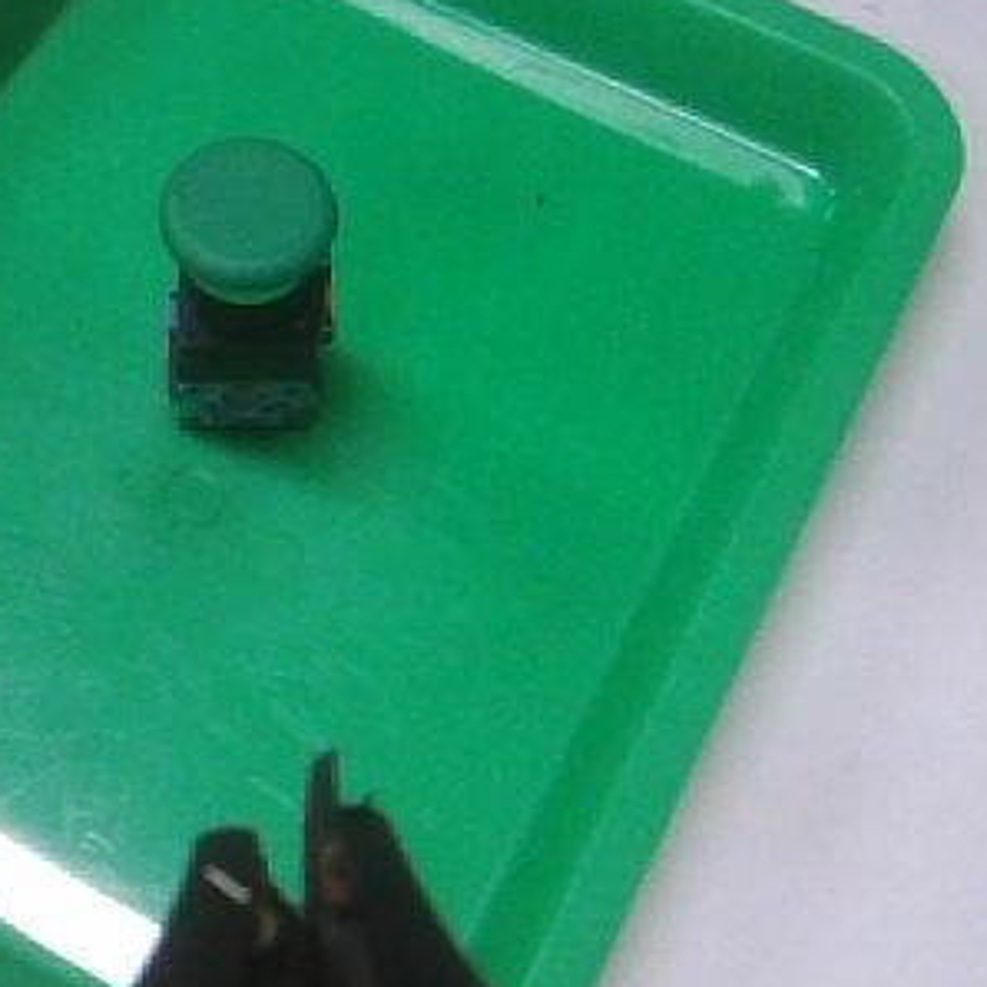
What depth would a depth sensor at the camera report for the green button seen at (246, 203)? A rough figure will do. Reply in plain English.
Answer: Maybe 0.34 m.
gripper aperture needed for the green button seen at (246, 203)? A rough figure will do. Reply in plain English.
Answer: That'd be about 0.04 m.
